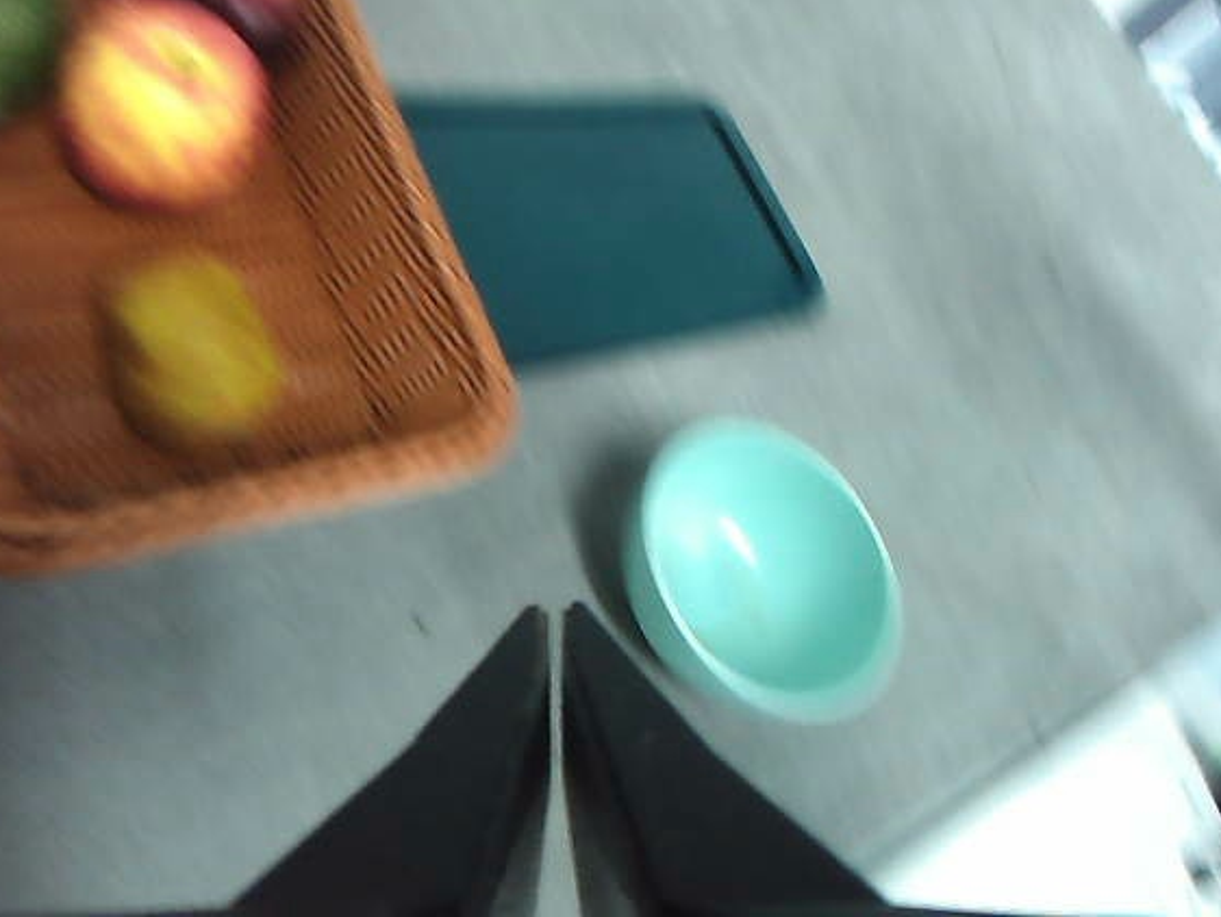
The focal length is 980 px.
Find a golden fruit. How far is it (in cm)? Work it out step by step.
Pixel: (196, 346)
Opposite edges: (168, 261), (220, 445)
Apparent size = √((220 - 168)² + (445 - 261)²) = 191 px
Physical size ≈ 6.5 cm
Distance = focal length × physical size / apparent size = 980 × 6.5 / 191 = 33.4 cm
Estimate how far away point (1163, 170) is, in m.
0.867
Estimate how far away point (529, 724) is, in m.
0.094
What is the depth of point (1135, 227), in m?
0.791
